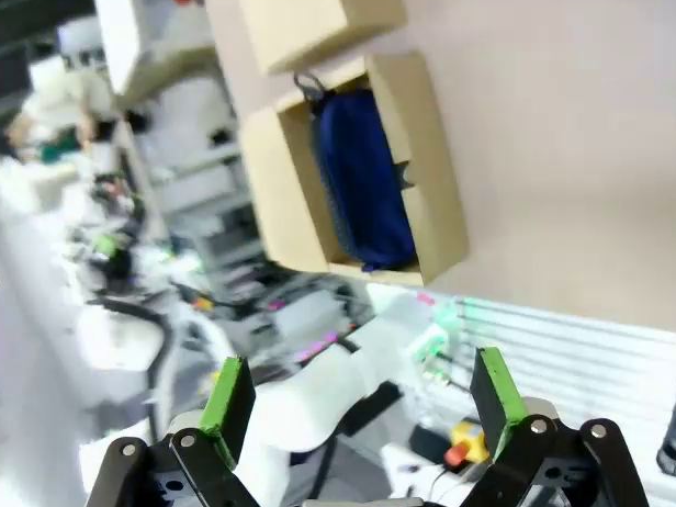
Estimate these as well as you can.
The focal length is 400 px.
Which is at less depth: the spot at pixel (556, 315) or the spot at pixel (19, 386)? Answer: spot at pixel (556, 315)
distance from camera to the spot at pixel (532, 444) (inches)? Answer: 3.3
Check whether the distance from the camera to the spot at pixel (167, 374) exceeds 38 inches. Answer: no
